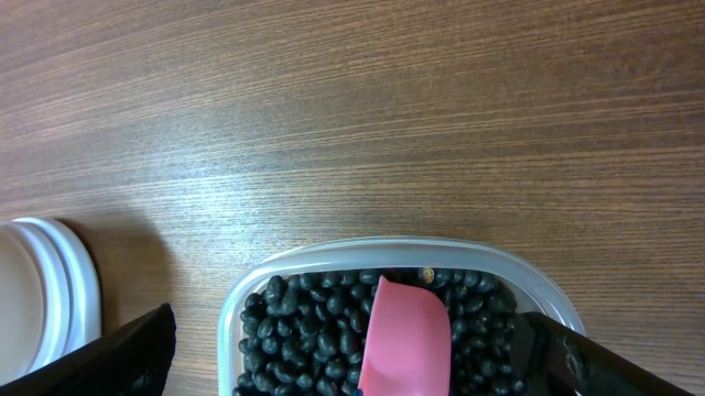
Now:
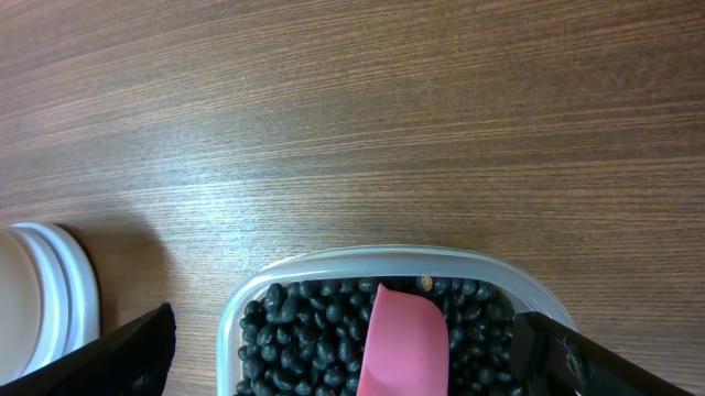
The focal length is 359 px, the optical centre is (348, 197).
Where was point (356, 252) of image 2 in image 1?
[357, 244]
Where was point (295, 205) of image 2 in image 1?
[296, 198]
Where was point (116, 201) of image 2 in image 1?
[115, 196]
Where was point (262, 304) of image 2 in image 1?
[263, 296]
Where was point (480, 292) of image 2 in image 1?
[482, 283]
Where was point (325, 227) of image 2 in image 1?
[326, 219]
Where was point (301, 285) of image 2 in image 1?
[301, 277]
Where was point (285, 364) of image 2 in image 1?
[286, 357]
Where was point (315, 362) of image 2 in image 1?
[316, 354]
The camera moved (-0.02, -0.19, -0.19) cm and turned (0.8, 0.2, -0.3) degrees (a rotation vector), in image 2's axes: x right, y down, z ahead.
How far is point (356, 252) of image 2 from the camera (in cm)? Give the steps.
Match in image 1: (357, 244)
Lens distortion: small
Corrected for the turn = (357, 244) rotated by (-0.8, -0.2, 0.3) degrees = (356, 249)
Shift in y = 249 - 252 = -3 px, too small to triangulate
Estimated depth ≈ 16.2 cm
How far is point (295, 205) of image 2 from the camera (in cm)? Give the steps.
Match in image 1: (296, 198)
Lens distortion: small
Corrected for the turn = (296, 198) rotated by (-0.8, -0.2, 0.3) degrees = (295, 203)
Shift in y = 203 - 205 = -2 px, too small to triangulate
Estimated depth ≈ 25.2 cm
